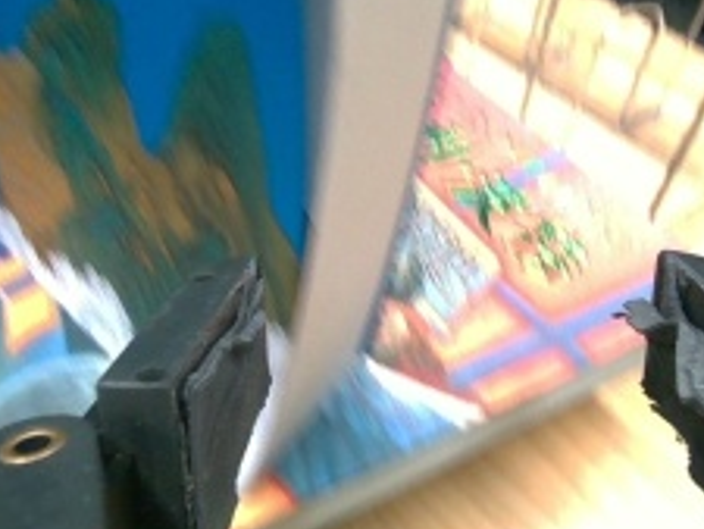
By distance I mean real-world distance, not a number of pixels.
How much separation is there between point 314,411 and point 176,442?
0.083m

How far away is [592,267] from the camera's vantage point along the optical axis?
0.190 meters

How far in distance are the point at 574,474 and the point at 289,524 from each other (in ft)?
0.409

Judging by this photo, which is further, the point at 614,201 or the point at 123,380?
the point at 614,201

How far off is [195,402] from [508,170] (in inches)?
6.74

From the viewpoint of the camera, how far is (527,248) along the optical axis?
0.193m

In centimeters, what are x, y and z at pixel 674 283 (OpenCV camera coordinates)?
(4.6, 0.3, 9.3)

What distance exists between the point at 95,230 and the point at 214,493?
10.3cm

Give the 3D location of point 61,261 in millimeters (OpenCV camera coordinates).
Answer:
(-73, -1, 177)

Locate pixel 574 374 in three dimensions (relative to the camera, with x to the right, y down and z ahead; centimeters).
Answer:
(5.6, 2.8, 16.8)

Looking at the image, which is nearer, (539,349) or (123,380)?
(123,380)

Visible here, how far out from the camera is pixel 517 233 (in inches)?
7.80

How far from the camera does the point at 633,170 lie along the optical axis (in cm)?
36.7

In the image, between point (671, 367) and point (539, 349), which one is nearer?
point (671, 367)

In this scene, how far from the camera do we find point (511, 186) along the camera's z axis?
0.703 feet

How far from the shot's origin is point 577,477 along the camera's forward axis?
0.232m

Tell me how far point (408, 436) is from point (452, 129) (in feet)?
0.406

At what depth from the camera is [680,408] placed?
0.083 meters

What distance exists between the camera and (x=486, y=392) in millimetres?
161

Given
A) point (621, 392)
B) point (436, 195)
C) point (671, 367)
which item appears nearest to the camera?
point (671, 367)

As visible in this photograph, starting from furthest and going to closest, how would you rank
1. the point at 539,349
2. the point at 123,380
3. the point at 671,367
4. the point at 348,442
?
the point at 539,349 > the point at 348,442 > the point at 671,367 > the point at 123,380

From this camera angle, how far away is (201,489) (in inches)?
2.80

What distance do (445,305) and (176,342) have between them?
111 millimetres
